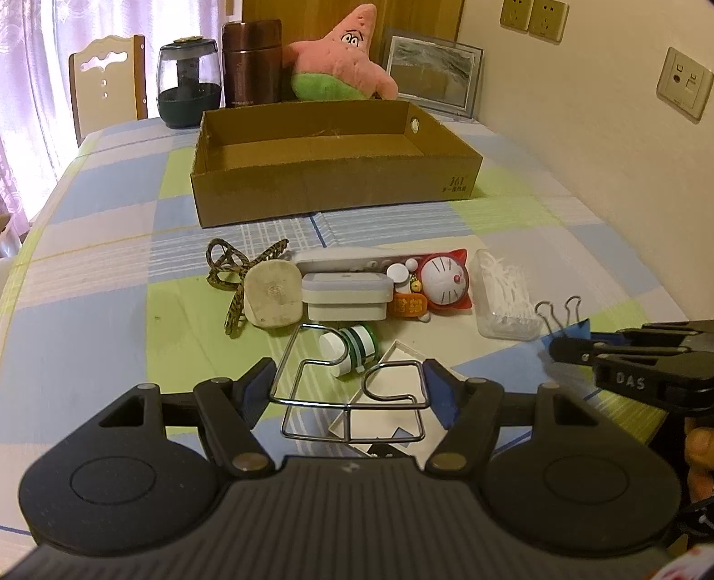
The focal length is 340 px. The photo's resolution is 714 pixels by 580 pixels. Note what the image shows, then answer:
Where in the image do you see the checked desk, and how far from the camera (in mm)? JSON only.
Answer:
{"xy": [110, 275], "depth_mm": 267}

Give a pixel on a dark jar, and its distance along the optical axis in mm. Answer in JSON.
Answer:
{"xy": [189, 82], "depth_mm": 464}

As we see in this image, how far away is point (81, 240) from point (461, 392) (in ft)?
1.34

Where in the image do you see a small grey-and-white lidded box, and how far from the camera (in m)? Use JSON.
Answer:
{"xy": [346, 296], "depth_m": 0.226}

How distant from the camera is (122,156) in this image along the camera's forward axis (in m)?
0.43

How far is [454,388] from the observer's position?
10.9 centimetres

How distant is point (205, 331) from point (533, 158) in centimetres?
64.0

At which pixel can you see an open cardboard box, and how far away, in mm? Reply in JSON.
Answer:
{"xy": [332, 194], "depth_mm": 352}

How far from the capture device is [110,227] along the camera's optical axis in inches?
12.30

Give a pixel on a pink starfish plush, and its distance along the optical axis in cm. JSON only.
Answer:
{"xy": [341, 62], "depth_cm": 50.5}

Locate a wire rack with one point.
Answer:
(348, 405)

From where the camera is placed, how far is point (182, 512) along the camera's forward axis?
43 mm

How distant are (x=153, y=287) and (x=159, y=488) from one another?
0.879 ft

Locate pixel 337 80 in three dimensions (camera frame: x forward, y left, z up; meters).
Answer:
(0.525, 0.034, 0.374)

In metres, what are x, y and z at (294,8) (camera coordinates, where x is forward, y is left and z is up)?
(0.487, 0.120, 0.552)

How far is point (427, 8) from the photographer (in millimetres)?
561

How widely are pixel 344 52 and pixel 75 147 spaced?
4.205 feet

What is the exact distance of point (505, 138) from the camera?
2.043ft

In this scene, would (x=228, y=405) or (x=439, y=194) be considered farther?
(x=439, y=194)

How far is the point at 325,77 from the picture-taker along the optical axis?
20.55 inches

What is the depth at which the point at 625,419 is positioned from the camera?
0.22m

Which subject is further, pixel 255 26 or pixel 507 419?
pixel 255 26

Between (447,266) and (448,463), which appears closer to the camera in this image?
(448,463)
